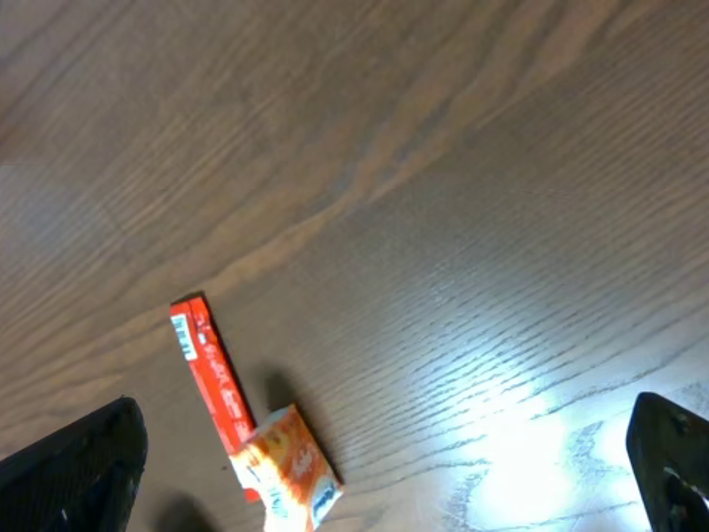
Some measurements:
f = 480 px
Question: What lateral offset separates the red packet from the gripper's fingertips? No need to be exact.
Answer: Left: 13 cm

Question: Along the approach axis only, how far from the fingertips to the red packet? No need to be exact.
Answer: 21 cm

